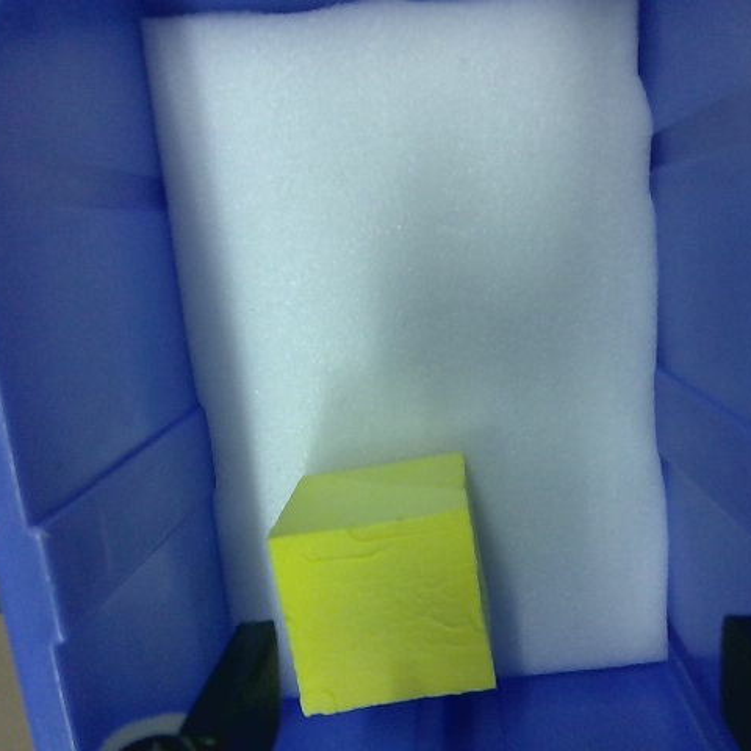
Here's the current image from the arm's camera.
Does the yellow block at column 373, row 546 measure less than 8.6 centimetres from side to side? Yes or no? Yes
Distance of the yellow block at column 373, row 546 from the lens? About 21.5 centimetres
